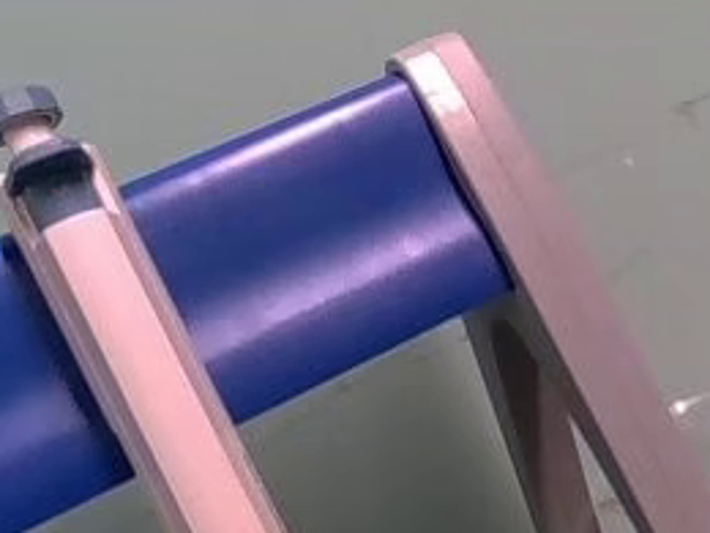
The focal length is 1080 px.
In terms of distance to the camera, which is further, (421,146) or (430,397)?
(430,397)

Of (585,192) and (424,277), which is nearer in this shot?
(424,277)

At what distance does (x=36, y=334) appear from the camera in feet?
0.886

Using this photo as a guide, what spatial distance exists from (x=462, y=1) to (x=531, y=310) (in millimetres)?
197

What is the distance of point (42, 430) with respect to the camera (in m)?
0.266

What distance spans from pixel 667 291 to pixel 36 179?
29.3 cm

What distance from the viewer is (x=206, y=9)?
0.418m

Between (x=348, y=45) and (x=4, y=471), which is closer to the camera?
(x=4, y=471)

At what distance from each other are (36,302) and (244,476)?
6.7 cm

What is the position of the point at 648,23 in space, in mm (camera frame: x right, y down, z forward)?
(128, -106, 465)

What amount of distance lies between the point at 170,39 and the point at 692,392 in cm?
26.0

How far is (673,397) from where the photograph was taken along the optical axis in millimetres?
460

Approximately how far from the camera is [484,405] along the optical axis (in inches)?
17.37

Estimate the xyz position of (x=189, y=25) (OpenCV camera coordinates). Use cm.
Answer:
(-5.9, -8.7, 41.7)

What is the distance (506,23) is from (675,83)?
8.3 centimetres

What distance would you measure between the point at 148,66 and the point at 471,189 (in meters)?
0.172

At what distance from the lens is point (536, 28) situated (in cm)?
45.1

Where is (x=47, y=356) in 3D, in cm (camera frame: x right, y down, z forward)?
(-7.2, 2.2, 26.9)

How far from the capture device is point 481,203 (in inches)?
11.18

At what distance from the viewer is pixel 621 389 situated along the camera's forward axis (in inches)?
11.11

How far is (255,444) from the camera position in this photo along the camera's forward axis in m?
0.421
